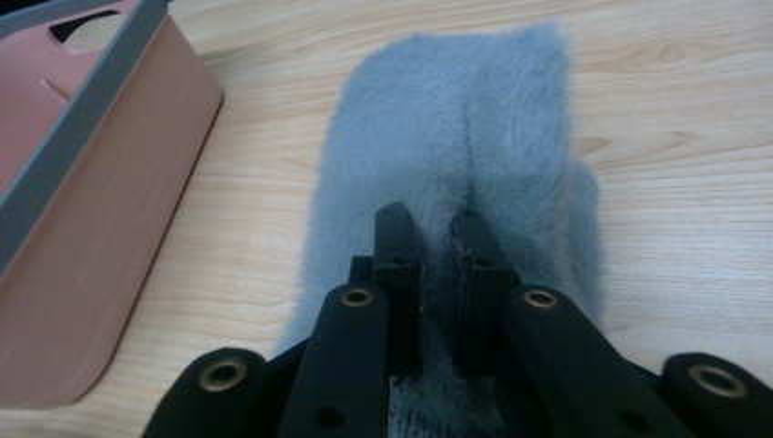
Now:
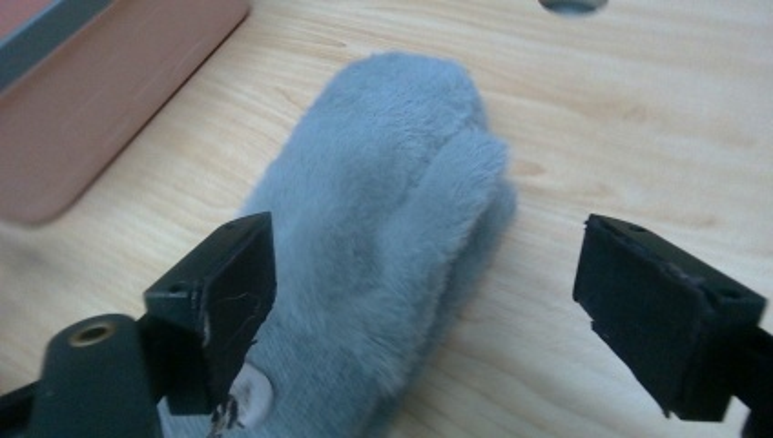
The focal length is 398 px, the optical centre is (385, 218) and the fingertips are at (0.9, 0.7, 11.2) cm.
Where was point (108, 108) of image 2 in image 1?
[120, 241]
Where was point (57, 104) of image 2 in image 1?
[68, 256]
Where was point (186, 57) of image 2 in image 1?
[180, 161]
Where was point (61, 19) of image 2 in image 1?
[48, 166]
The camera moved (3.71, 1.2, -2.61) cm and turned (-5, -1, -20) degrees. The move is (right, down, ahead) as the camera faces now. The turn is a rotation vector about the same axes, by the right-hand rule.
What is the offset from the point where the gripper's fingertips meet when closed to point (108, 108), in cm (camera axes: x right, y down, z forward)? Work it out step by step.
In image 1: (120, 241)
Lens distortion: small
Without the rotation = (120, 241) rotated by (5, 1, 20) degrees = (142, 116)
Shift in x = 142 - 108 = 34 px
Pixels from centre = 142 - 385 = -243 px
Depth = (focal length × move right - pixels from centre × move ahead) / shift = (398 × 3.71 - (-243) × (-2.61)) / 34 = (1476.58 - 634.23) / 34 = 842.35 / 34 = 24.8 cm
Right of the camera ≈ -17.5 cm
Down from the camera ≈ -7.0 cm
Offset = (right, down, depth) - fingertips = (-17.5, -7.0, 24.8) - (0.9, 0.7, 11.2) = (-18.4, -7.7, 13.6) cm
Is that point where the fingertips would close? no
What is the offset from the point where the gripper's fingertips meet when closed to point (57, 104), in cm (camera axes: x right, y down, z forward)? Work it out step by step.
In image 1: (68, 256)
Lens distortion: small
Without the rotation = (68, 256) rotated by (5, 1, 20) degrees = (89, 113)
Shift in x = 89 - 57 = 32 px
Pixels from centre = 89 - 385 = -296 px
Depth = (focal length × move right - pixels from centre × move ahead) / shift = (398 × 3.71 - (-296) × (-2.61)) / 32 = (1476.58 - 772.56) / 32 = 704.02 / 32 = 22.0 cm
Right of the camera ≈ -18.4 cm
Down from the camera ≈ -6.4 cm
Offset = (right, down, depth) - fingertips = (-18.4, -6.4, 22.0) - (0.9, 0.7, 11.2) = (-19.3, -7.1, 10.8) cm
Is that point where the fingertips would close? no
